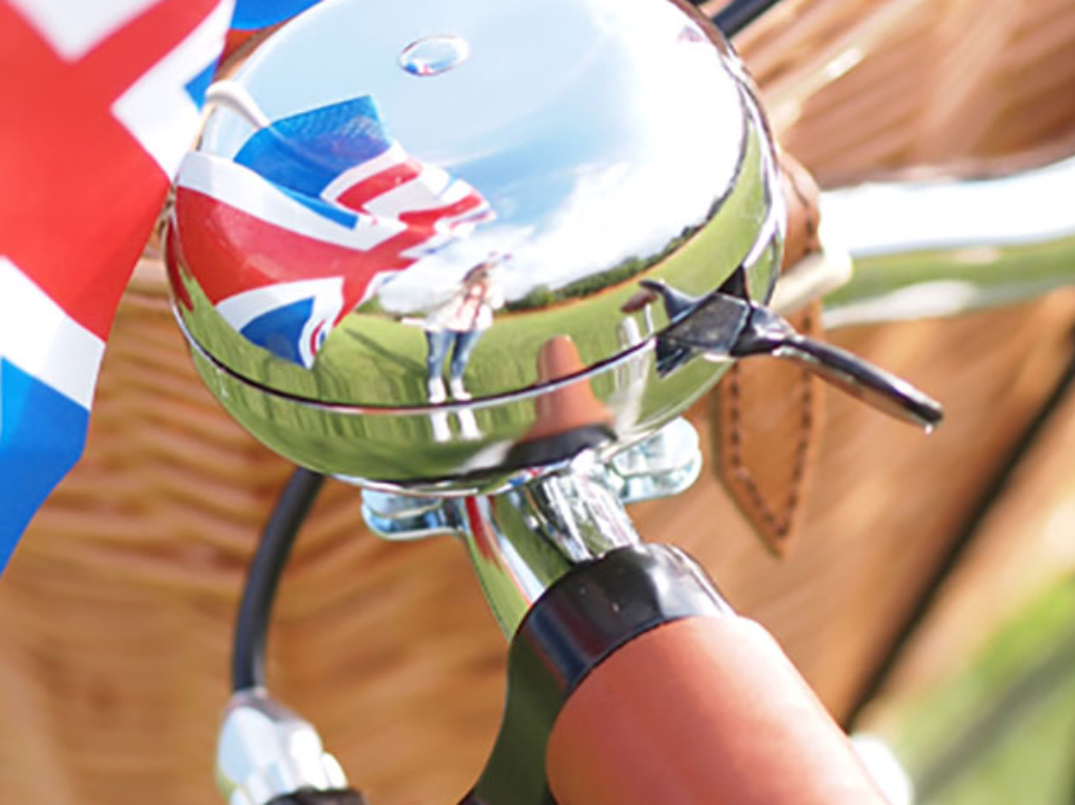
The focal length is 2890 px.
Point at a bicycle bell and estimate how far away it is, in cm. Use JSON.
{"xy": [469, 221], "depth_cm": 27.3}
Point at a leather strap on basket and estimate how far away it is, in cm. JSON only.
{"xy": [771, 401], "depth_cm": 35.8}
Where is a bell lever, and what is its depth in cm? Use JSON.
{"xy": [778, 337], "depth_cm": 29.2}
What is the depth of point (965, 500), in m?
0.51
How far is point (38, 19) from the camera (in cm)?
25.2
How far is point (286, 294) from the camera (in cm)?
27.6
